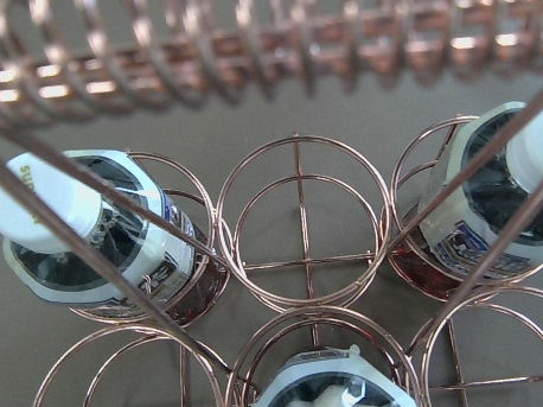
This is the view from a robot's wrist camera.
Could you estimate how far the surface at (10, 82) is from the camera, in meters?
~0.076m
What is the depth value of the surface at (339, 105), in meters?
~0.415m
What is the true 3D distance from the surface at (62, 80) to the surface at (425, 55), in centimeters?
~4.8cm
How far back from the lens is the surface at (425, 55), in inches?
~2.8in
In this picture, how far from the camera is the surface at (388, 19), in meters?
~0.070m
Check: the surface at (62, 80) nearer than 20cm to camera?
Yep
